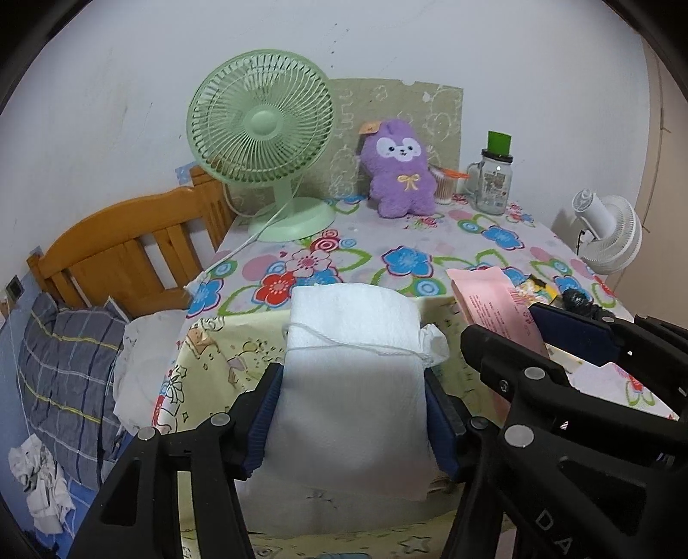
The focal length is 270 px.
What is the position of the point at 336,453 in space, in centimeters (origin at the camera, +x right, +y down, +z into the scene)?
(-0.3, 5.3, 8.1)

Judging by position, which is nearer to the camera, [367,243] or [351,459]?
[351,459]

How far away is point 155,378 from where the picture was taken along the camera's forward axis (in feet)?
1.09

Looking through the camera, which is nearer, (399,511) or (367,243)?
(399,511)

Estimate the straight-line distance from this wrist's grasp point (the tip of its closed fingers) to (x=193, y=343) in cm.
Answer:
11.0

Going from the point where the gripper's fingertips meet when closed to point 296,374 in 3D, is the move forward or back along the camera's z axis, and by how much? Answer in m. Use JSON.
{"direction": "back", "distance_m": 0.028}

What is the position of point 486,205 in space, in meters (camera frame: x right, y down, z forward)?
(0.305, -0.207, 0.493)

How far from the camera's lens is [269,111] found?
0.873 ft

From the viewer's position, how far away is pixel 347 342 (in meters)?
0.10

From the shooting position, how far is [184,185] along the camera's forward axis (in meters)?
0.49

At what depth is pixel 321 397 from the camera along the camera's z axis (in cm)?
9.5

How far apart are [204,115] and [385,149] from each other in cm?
33.4

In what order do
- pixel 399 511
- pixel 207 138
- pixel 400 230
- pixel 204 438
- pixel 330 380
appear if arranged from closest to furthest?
pixel 204 438 < pixel 330 380 < pixel 399 511 < pixel 207 138 < pixel 400 230

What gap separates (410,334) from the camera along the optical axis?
0.351ft

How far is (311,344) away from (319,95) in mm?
350

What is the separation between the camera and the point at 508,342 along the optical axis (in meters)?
0.08

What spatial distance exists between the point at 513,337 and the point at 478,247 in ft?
1.14

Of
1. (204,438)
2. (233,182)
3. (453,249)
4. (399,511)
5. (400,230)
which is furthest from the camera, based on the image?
(400,230)

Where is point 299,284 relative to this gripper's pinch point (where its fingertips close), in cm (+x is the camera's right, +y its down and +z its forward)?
(-6.3, -5.6, 22.3)

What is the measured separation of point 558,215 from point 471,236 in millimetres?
597

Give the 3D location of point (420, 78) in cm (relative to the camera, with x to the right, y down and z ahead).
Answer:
(16.3, -48.7, 41.2)

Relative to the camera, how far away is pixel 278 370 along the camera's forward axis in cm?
10.6

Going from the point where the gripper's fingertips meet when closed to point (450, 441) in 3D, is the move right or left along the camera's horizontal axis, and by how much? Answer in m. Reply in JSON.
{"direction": "right", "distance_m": 0.032}

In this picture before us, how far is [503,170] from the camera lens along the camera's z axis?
43.3 cm

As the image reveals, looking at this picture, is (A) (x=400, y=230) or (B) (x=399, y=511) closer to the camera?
(B) (x=399, y=511)

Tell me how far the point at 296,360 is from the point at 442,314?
11.1cm
